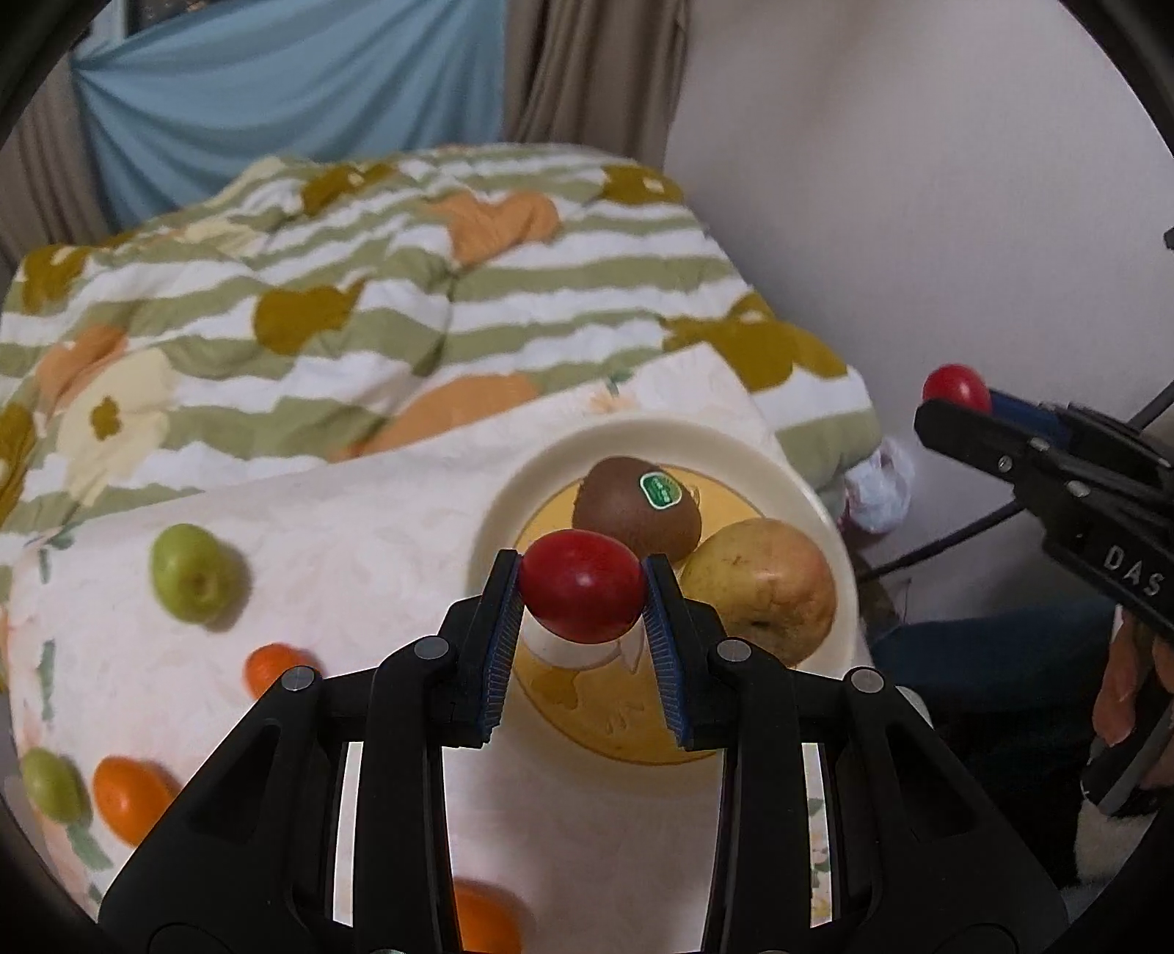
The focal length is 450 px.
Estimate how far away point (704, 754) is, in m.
0.176
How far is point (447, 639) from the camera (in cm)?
8.0
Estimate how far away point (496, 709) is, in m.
0.071
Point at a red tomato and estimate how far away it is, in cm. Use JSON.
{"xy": [580, 581], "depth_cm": 9.9}
